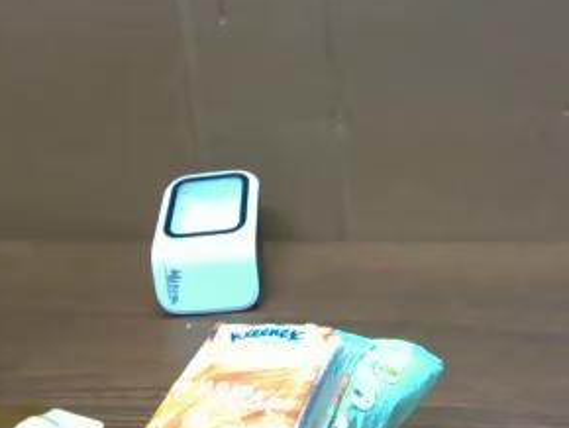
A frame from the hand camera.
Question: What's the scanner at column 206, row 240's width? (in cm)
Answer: about 9 centimetres

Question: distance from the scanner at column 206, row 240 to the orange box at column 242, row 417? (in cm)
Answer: about 33 centimetres

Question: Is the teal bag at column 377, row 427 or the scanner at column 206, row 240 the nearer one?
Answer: the teal bag

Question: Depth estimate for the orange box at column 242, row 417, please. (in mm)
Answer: about 208 millimetres

